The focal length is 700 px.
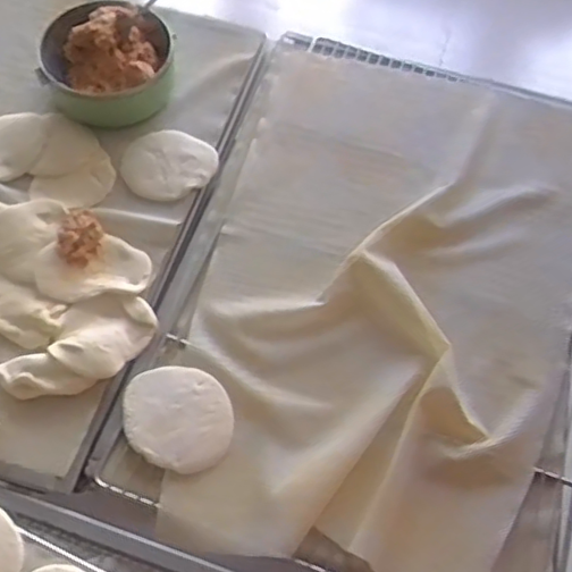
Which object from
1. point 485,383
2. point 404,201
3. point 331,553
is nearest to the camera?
point 331,553

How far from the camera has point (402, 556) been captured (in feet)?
1.90

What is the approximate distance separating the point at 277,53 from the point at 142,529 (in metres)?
0.59

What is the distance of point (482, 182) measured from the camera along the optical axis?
77.5 cm

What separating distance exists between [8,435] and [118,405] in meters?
0.10

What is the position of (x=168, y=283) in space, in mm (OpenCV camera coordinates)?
(-117, -3, 696)

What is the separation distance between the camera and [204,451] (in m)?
0.60

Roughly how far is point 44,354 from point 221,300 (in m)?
0.17

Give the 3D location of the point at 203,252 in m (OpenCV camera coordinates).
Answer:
(-0.084, -0.034, 0.713)

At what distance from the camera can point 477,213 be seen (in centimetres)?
72.5

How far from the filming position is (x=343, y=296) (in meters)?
0.67

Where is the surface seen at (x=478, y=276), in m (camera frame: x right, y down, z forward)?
(0.188, -0.009, 0.685)

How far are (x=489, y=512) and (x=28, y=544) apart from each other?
1.283 feet

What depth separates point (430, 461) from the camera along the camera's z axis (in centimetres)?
61.1

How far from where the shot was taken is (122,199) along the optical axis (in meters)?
0.74

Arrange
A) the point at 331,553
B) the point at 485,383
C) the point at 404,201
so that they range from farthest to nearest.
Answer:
the point at 404,201 > the point at 485,383 > the point at 331,553

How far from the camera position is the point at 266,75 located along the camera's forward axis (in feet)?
2.83

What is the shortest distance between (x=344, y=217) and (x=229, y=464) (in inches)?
11.42

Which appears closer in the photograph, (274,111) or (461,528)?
(461,528)

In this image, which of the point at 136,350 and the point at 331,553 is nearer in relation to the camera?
the point at 331,553

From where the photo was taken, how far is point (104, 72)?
2.589 feet

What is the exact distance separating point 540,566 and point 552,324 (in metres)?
0.22

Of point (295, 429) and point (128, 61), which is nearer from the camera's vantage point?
point (295, 429)
